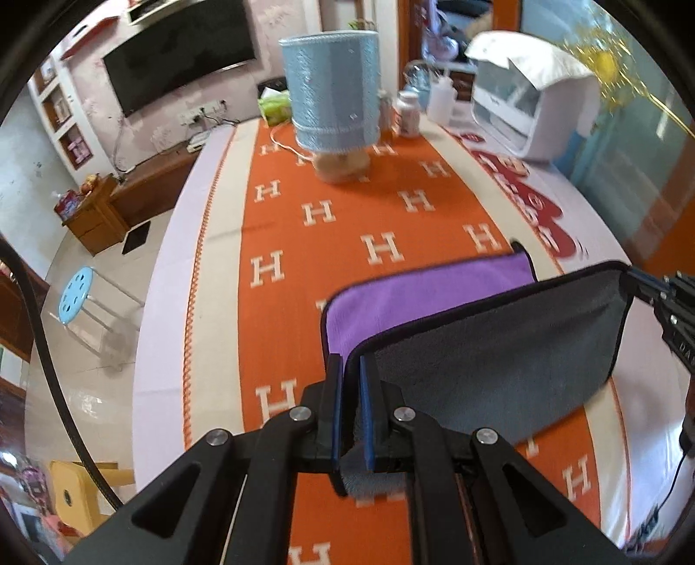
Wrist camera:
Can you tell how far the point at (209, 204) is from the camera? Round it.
0.42 meters.

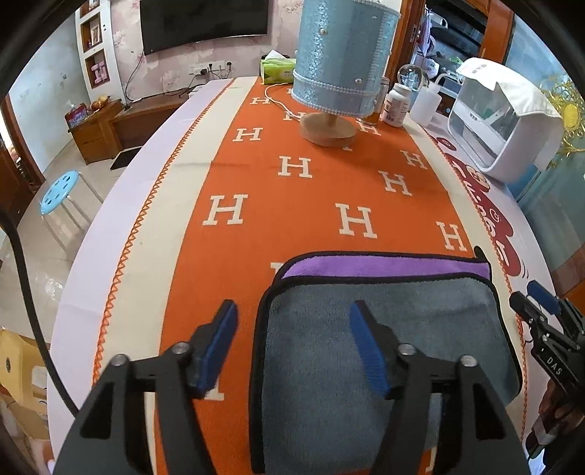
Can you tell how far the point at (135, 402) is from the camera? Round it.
0.05 meters.

